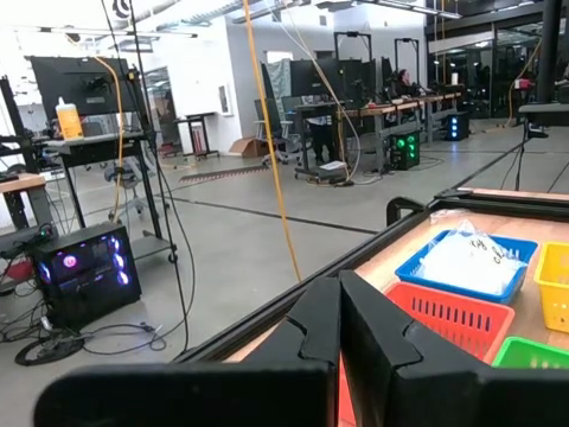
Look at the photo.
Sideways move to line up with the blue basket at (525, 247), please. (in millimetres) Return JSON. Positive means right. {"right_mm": 253}
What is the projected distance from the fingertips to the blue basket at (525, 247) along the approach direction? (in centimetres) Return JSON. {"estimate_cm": 31.5}
